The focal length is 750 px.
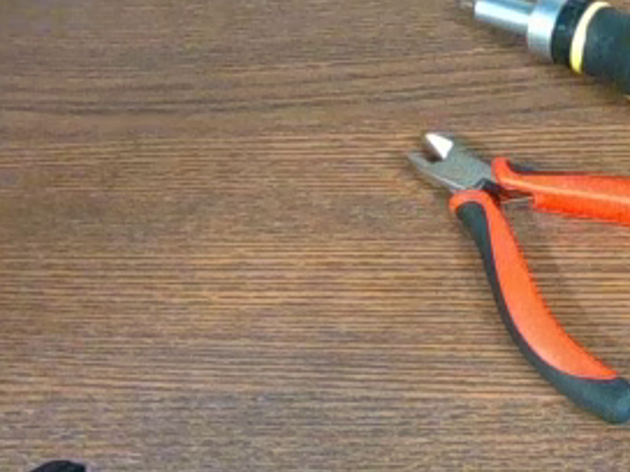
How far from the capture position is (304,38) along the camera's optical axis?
0.975 feet

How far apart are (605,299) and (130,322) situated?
5.73 inches

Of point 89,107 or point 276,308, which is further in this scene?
point 89,107

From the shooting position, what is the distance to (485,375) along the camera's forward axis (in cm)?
20.6

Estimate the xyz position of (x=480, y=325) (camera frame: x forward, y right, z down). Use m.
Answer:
(0.214, 0.048, 0.026)

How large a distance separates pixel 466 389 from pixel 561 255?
0.05 meters

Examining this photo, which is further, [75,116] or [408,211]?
[75,116]

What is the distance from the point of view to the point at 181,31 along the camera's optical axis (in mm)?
317

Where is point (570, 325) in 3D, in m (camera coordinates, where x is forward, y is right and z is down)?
(0.206, 0.073, 0.026)

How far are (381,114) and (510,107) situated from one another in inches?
1.80

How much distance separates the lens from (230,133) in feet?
0.92

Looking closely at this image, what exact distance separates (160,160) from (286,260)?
6.8 cm

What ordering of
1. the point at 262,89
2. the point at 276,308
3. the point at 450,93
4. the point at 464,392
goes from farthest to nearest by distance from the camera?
the point at 262,89, the point at 450,93, the point at 276,308, the point at 464,392

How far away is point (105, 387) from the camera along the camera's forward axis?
238 millimetres

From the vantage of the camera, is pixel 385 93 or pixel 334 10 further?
pixel 334 10

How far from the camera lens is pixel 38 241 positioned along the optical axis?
276 mm

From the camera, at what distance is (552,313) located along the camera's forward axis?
0.21m

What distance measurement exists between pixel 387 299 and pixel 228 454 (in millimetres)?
62

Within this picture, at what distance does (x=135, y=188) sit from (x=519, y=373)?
5.89 inches

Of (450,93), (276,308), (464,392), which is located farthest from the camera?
(450,93)

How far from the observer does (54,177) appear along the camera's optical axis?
0.29 metres

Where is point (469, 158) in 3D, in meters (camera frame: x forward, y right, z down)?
(0.233, 0.049, -0.024)

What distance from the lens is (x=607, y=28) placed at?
227 mm
